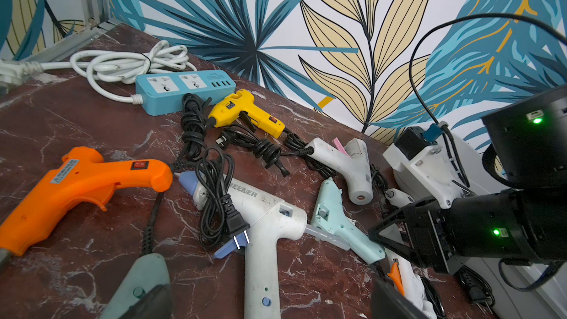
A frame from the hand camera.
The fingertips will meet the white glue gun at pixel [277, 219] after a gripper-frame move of 0.3 inches right, 2.9 inches down and 5.4 inches forward.
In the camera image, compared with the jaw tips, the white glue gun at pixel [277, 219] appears higher.
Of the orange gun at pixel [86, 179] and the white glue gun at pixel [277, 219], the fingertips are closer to the white glue gun.
